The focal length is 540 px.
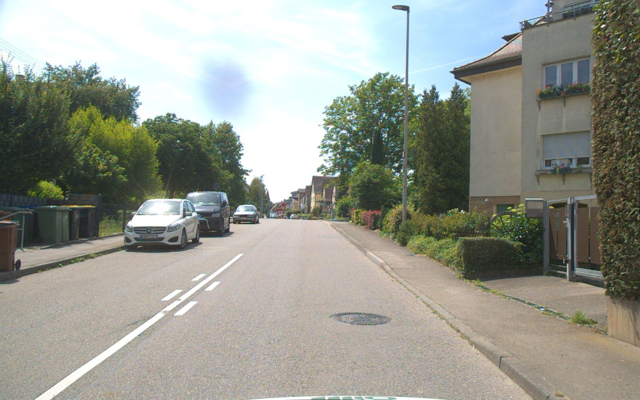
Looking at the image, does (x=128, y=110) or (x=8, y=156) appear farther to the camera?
(x=128, y=110)

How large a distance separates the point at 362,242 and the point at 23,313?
44.8ft

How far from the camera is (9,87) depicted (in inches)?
674

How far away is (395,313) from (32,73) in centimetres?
1643

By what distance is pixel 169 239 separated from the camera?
1655 centimetres

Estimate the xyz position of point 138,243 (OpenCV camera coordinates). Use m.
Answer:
(-5.72, 1.37, 16.48)

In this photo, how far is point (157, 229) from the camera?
1650 cm

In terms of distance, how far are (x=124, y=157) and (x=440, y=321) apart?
32.6 m

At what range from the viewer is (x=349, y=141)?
2531 inches

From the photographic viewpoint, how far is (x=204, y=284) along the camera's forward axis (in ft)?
32.0

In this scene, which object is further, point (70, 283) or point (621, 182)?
point (70, 283)

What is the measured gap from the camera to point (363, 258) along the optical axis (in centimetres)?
1514

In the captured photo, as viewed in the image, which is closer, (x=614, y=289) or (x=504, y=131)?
(x=614, y=289)

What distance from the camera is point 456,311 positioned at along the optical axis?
286 inches

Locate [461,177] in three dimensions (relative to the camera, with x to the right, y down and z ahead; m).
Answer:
(11.33, -1.49, 44.66)

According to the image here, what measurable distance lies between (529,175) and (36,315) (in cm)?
2029

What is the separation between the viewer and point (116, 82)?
46.2 meters

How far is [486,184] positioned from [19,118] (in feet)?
66.9

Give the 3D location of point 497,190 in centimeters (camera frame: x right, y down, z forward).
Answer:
(848, -31, 2646)

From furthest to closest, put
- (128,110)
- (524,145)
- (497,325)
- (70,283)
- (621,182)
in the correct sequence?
1. (128,110)
2. (524,145)
3. (70,283)
4. (497,325)
5. (621,182)

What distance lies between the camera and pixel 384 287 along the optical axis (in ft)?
31.7

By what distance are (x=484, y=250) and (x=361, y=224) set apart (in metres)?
22.4

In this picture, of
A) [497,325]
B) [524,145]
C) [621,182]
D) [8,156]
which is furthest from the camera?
[524,145]
